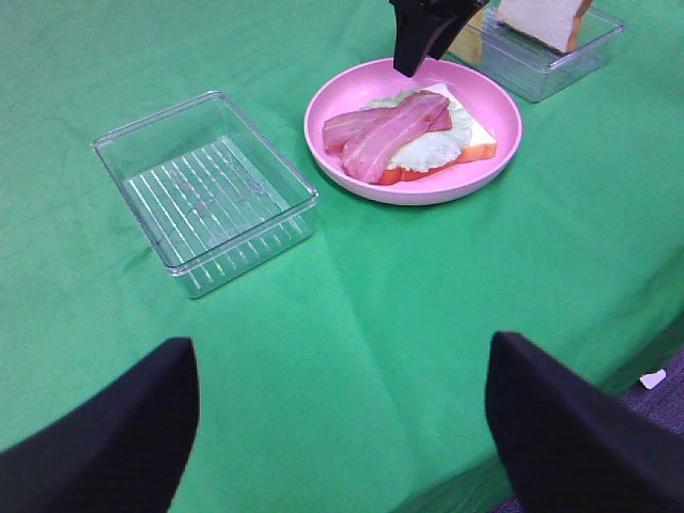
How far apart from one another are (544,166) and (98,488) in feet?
1.649

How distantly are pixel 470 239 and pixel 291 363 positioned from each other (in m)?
0.187

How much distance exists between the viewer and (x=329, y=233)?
1.531 ft

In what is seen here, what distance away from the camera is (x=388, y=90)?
58.1cm

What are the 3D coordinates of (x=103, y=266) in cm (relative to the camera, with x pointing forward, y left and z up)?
(45.4, 20.3, -2.9)

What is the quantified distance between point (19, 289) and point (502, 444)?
448mm

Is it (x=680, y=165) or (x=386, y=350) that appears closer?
(x=386, y=350)

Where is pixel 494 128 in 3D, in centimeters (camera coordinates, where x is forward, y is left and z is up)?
(53.0, -15.5, 10.5)

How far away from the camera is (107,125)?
58.2cm

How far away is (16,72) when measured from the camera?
0.662m

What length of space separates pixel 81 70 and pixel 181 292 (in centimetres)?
38.6

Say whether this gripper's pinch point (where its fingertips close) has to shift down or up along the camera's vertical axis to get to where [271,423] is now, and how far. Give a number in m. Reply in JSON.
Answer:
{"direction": "down", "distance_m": 0.098}

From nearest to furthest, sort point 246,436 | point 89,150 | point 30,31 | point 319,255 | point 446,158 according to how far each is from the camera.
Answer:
point 246,436 < point 319,255 < point 446,158 < point 89,150 < point 30,31

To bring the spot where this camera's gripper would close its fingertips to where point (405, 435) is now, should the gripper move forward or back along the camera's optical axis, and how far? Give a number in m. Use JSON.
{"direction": "forward", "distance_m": 0.231}

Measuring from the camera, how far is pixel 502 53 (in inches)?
22.60

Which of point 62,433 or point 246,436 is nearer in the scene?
point 62,433

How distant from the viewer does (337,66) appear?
0.637 meters

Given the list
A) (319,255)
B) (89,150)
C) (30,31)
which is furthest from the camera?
(30,31)

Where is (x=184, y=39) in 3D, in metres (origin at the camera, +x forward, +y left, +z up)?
(0.696, 0.204, 0.254)

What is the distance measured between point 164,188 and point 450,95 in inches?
11.99

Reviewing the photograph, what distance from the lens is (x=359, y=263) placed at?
1.456ft

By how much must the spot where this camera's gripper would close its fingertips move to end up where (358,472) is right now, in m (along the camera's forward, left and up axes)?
(0.217, -0.012, -0.121)

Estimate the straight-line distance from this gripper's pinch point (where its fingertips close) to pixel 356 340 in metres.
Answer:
0.282

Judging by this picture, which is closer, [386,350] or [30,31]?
[386,350]

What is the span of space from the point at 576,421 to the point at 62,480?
2.86 inches

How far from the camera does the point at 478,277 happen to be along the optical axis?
430mm

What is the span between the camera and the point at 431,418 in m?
0.358
